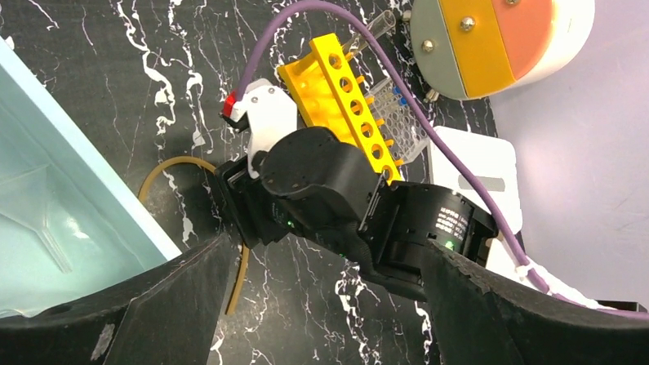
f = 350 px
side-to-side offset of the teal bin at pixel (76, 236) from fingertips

Close to 246 mm to the left.

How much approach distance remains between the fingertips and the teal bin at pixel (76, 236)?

About 110 mm along the axis.

